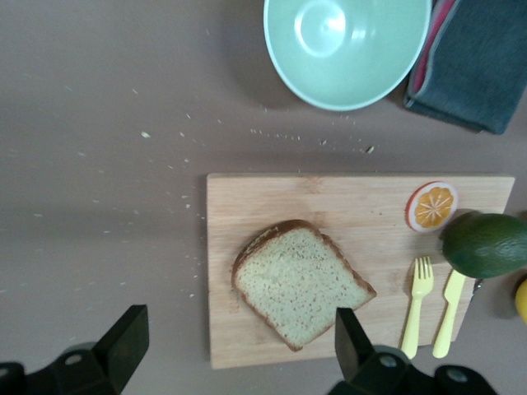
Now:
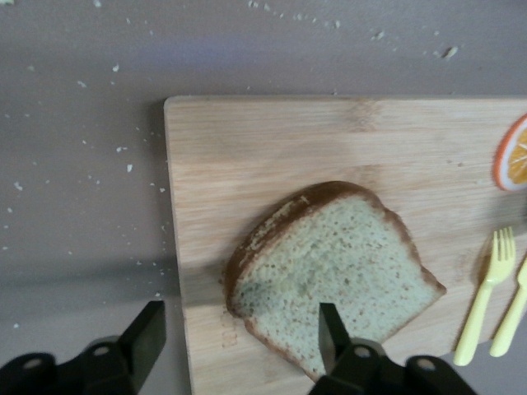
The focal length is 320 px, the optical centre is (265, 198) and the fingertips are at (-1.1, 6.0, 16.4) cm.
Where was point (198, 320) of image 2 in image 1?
[216, 293]
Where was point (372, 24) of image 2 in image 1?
[319, 136]
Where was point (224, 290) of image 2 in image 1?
[231, 276]
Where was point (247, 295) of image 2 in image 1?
[243, 278]
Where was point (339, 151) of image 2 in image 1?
[299, 203]
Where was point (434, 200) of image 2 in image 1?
[365, 234]
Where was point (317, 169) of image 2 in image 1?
[286, 212]
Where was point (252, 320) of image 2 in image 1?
[245, 294]
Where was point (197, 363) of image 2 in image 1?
[214, 320]
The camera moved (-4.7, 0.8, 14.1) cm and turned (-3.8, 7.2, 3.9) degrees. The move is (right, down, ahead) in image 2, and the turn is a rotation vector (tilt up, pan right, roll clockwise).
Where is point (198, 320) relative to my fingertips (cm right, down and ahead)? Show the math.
Same point in image 1: (216, 293)
Lens distortion: small
Corrected for the turn = (216, 293) rotated by (3.8, -7.2, -3.9) degrees = (181, 277)
Shift in y = 277 − 320 = -43 px
Pixels from centre = 277 − 198 = 79 px
Depth = (focal length × move down − pixels from centre × move ahead) ÷ shift = (320 × 0.8 − 79 × 14.1) ÷ (-43) = (256 − 1113.9) ÷ (-43) = -857.9 ÷ (-43) = 20.0 cm
Right of the camera = (x − centre x) × depth ÷ focal length = (198 − 265) × 20.0 ÷ 320 = -4.2 cm
Down from the camera = (y − centre y) × depth ÷ focal length = (320 − 198) × 20.0 ÷ 320 = 7.6 cm
Offset = (right, down, depth) − fingertips = (-4.2, 7.6, 20.0) − (-1.1, 6.0, 16.4) = (-3.1, 1.6, 3.6) cm
Between the fingers? no
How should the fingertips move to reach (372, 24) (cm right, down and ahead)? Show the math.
Same point in image 1: (319, 136)
Lens distortion: small
Corrected for the turn = (319, 136) rotated by (3.8, -7.2, -3.9) degrees = (274, 112)
Shift in x = 274 − 372 = -98 px
Pixels from centre = 274 − 265 = 9 px
Depth = (focal length × move right − pixels from centre × move ahead) ÷ shift = (320 × (-4.7) − 9 × 14.1) ÷ (-98) = (-1504 − 126.9) ÷ (-98) = -1630.9 ÷ (-98) = 16.6 cm
Right of the camera ≈ 5.6 cm
Down from the camera ≈ -9.2 cm
Offset = (right, down, depth) − fingertips = (5.6, -9.2, 16.6) − (-1.1, 6.0, 16.4) = (6.7, -15.2, 0.2) cm
Between the fingers? no
